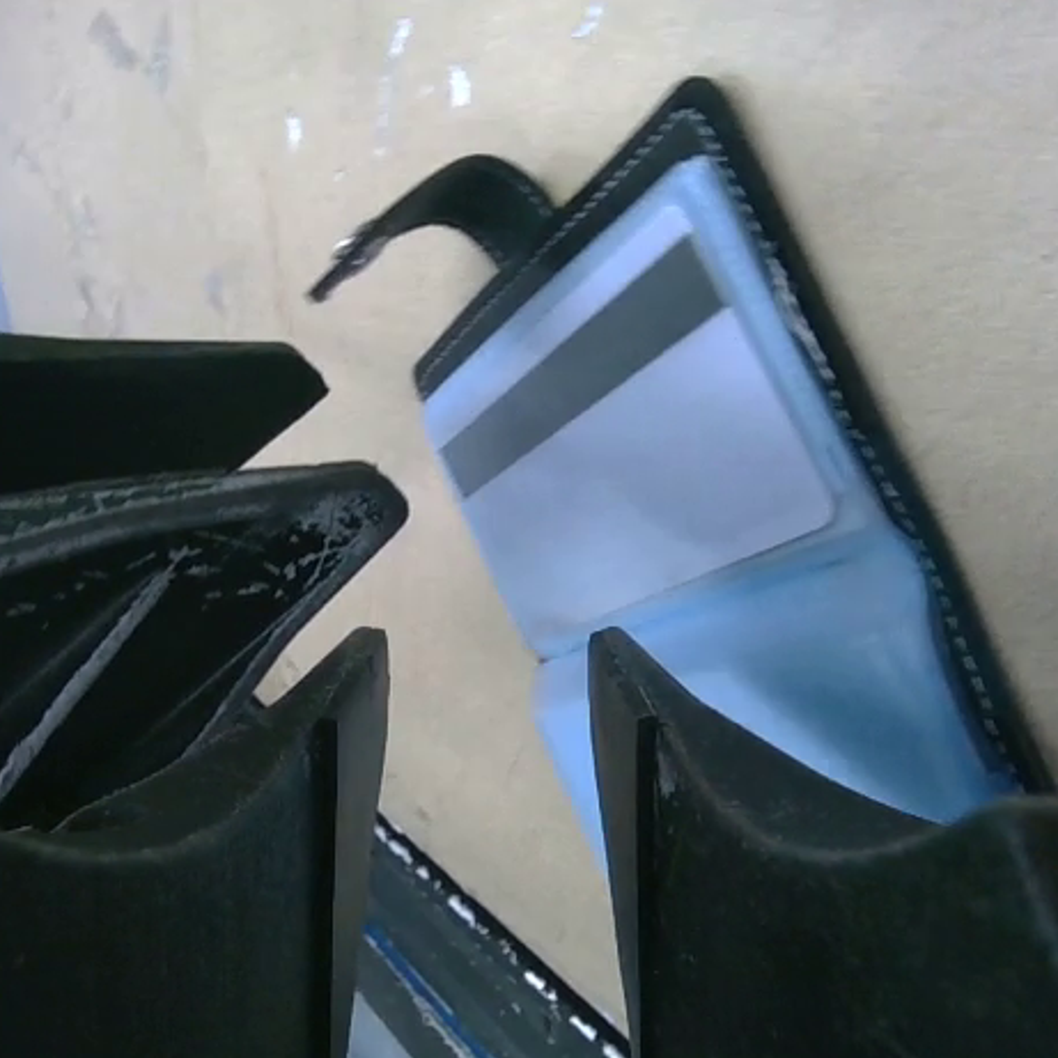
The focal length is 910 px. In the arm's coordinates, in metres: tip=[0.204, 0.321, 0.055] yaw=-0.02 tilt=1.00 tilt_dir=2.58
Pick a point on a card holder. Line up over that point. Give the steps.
Card holder: at (675, 469)
Where the gripper would land: (636, 588)
Gap right in the picture: about 0.007 m
Gap up in the picture: about 0.025 m
Picture right, in the arm's axes = (cos(yaw), sin(yaw)) = (cos(-0.02), sin(-0.02)) = (1.000, -0.020)
Picture up, in the arm's axes = (-sin(yaw), cos(yaw)) = (0.020, 1.000)
Move = gap right * picture right + gap up * picture up = 0.007 * (1.000, -0.020) + 0.025 * (0.020, 1.000) = (0.007, 0.025) m
Goal = tip + move = (0.204, 0.321) + (0.007, 0.025) = (0.211, 0.346) m
Length of the move = sqrt(0.007^2 + 0.025^2) = 0.026 m
Lined up before the move (within 0.02 m)? 0.026 >= 0.02, so no
